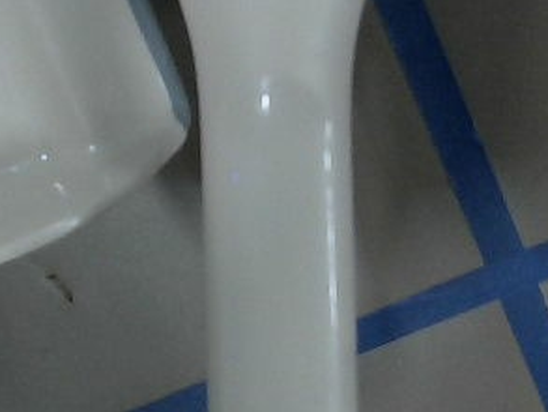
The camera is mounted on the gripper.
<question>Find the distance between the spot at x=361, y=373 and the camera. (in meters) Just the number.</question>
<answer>0.223</answer>
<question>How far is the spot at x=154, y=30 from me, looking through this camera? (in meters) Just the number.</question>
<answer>0.187</answer>
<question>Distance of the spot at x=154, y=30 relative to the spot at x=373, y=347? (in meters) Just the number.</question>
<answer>0.095</answer>
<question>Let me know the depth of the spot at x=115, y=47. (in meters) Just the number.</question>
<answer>0.187</answer>
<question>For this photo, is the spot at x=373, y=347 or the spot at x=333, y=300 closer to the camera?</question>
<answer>spot at x=333, y=300</answer>
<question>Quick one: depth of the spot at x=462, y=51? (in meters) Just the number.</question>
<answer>0.193</answer>
